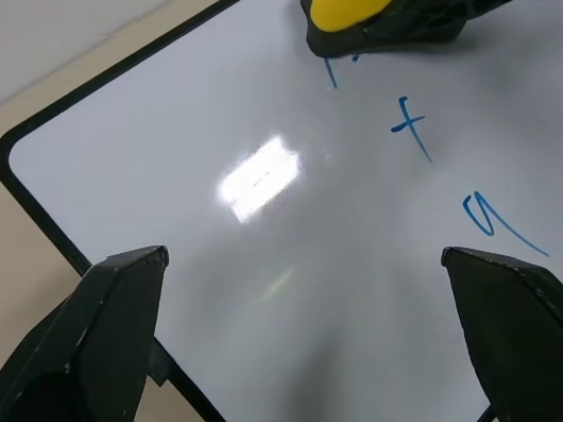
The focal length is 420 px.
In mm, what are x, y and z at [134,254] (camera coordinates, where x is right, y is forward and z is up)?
(-34, 96, -10)

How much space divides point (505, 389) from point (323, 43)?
0.482ft

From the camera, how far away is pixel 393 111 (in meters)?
0.184

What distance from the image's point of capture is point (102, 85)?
0.600ft

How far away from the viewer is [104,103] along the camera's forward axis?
17.6cm

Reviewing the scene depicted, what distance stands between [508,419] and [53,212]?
156mm

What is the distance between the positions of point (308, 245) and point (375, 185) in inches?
1.51

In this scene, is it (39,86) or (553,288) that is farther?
(39,86)

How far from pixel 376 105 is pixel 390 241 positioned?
0.060m

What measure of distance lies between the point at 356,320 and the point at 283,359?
3.2cm

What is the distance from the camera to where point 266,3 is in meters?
0.190

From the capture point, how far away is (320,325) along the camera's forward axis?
157 millimetres

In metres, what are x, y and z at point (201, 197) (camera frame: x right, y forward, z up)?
(-0.031, 0.160, 0.005)

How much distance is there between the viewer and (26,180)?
0.165m

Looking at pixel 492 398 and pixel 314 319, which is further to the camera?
pixel 314 319

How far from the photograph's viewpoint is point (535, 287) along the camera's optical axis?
0.073 meters

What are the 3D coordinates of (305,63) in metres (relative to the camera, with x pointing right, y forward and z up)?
(0.010, 0.184, 0.064)

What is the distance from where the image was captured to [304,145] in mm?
173

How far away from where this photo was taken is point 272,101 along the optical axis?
17.7 cm

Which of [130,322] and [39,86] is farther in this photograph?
[39,86]

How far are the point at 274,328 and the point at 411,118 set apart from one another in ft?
0.353
